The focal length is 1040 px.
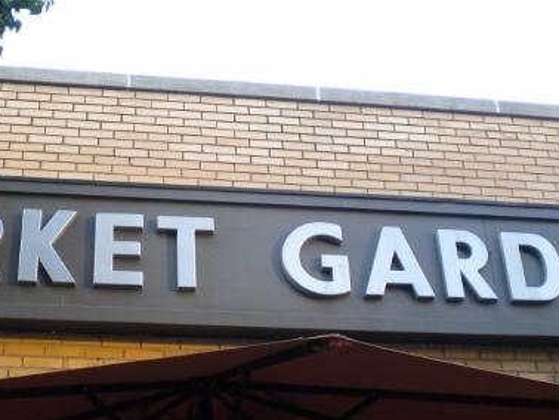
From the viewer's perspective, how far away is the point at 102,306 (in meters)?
5.72

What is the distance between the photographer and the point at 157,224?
600cm

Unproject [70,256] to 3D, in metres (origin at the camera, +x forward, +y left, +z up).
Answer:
(5.82, 1.18, -0.26)

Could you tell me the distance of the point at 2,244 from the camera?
578cm

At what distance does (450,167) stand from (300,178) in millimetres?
1005

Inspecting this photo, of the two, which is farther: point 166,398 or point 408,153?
point 408,153

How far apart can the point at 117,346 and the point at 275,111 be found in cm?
192

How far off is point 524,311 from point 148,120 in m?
2.56

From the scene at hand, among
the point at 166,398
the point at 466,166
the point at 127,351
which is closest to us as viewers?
the point at 166,398

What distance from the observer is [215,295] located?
590cm

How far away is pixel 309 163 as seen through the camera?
662 centimetres

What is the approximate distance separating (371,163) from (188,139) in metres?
1.18

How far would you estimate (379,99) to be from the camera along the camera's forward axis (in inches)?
275

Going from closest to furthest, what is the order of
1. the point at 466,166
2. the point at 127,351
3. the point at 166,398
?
the point at 166,398 → the point at 127,351 → the point at 466,166

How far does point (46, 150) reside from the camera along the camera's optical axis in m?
6.29

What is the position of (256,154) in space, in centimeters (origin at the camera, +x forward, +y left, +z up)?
(657, 14, 35)

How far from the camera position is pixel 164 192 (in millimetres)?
6100

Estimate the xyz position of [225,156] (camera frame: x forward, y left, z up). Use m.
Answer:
(6.50, 0.34, 0.34)

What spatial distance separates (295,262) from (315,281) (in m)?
0.16

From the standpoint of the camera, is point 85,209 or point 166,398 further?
point 85,209

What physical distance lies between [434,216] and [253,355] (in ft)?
12.4

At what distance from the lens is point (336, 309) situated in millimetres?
5997
